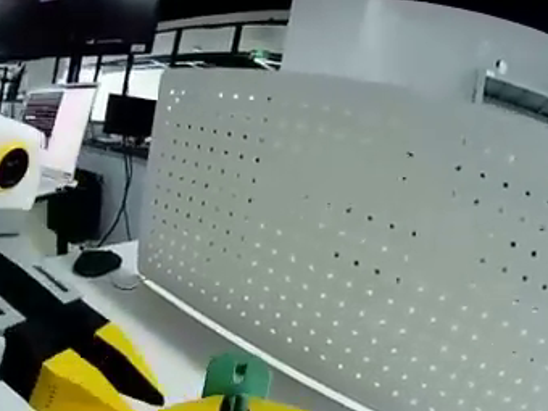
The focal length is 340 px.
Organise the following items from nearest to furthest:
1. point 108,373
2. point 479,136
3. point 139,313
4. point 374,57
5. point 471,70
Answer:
1. point 108,373
2. point 479,136
3. point 139,313
4. point 471,70
5. point 374,57

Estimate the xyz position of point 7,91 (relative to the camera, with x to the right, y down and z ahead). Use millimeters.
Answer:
(-2941, -1413, 2847)

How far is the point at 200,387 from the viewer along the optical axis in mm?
350

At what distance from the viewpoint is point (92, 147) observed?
250.9 centimetres

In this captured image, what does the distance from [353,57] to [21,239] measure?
9.330 feet

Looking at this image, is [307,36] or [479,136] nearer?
[479,136]

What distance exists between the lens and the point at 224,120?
1.467ft

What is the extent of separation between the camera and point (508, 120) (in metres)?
0.268

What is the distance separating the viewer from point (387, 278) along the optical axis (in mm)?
346

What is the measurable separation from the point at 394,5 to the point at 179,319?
10.064ft

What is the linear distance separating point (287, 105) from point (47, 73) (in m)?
4.337

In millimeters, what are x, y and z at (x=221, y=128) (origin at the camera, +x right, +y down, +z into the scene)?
(-69, -105, 451)

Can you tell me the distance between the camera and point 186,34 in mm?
4404

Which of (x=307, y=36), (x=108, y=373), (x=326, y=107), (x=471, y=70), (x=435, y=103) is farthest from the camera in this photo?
(x=307, y=36)

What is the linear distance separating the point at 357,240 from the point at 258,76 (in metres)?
0.234

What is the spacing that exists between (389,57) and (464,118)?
8.818 ft

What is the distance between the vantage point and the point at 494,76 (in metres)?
1.728

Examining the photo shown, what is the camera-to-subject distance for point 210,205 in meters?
0.471

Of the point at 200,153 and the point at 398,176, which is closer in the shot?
the point at 398,176

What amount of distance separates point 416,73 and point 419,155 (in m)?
2.602

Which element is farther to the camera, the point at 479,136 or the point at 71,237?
the point at 71,237

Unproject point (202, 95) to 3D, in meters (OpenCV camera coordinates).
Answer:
(-0.099, -0.159, 0.467)

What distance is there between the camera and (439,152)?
310 millimetres
